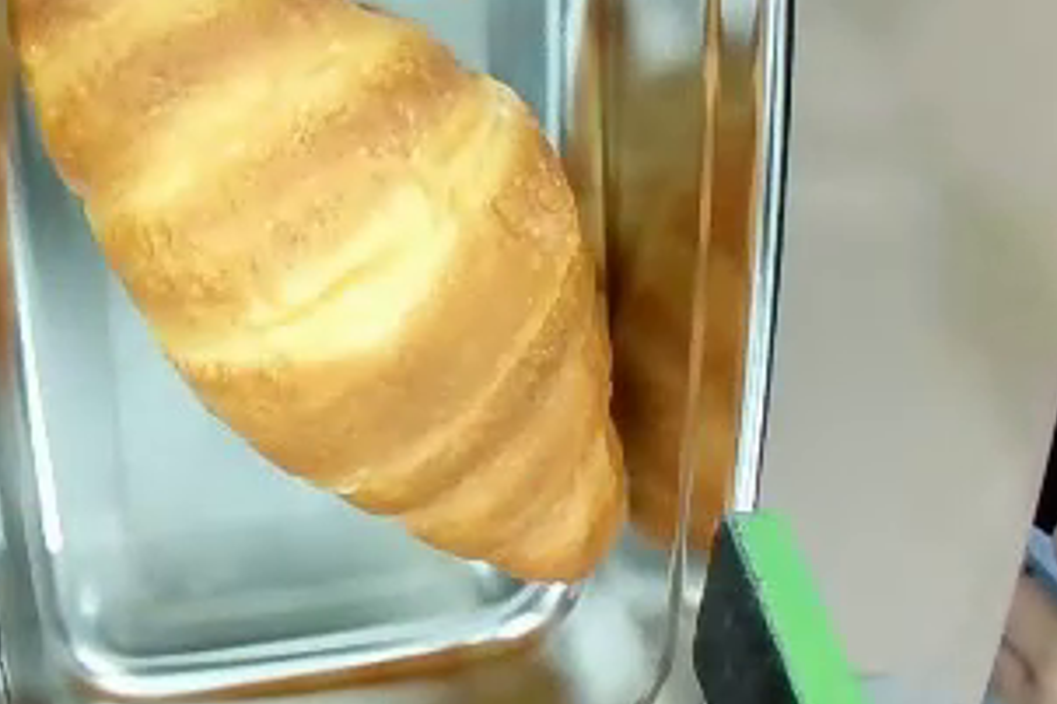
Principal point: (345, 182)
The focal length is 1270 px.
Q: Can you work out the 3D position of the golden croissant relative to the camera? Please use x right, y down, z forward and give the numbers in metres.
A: -0.003, 0.009, 0.177
